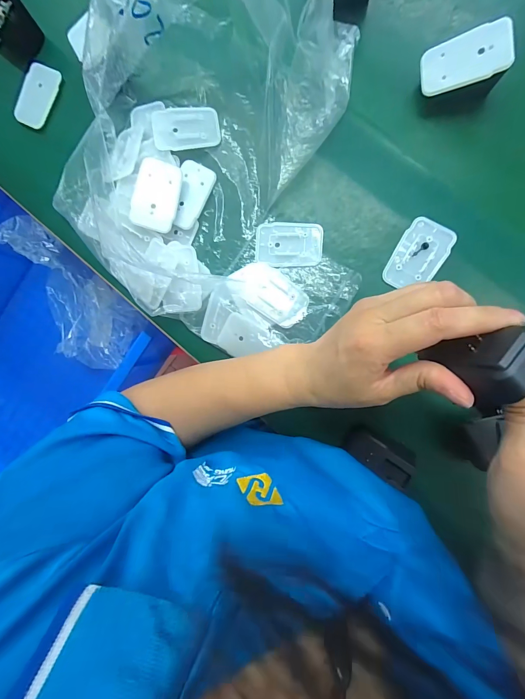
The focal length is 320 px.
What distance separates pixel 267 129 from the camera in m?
0.33

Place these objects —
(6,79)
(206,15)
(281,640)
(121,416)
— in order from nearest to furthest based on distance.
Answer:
(281,640) → (121,416) → (206,15) → (6,79)

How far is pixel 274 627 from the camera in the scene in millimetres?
147

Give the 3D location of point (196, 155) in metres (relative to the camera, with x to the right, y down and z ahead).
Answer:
(-0.071, -0.210, 0.347)

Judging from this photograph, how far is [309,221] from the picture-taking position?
33.6 cm

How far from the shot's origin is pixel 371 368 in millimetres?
188

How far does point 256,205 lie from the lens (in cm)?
34.1

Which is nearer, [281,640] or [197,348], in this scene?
[281,640]

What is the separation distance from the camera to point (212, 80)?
0.34 metres

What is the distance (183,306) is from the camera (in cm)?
34.8

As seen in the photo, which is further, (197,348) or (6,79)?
(6,79)

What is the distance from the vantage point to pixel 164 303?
351 mm

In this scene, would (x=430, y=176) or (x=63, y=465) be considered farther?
(x=430, y=176)

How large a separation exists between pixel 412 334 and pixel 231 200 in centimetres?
25.7

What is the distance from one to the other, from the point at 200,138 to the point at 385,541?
405 mm

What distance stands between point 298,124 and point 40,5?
355 millimetres

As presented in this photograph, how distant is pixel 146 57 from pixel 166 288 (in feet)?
0.72

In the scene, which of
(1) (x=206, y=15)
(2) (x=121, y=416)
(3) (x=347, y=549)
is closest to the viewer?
(3) (x=347, y=549)

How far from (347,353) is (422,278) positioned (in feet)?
0.57

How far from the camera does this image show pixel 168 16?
286mm

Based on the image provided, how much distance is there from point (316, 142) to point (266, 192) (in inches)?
2.75

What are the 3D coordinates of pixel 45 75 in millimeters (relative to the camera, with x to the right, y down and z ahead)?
(-257, -324, 379)

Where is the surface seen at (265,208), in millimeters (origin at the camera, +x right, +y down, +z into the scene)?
(3, -149, 339)
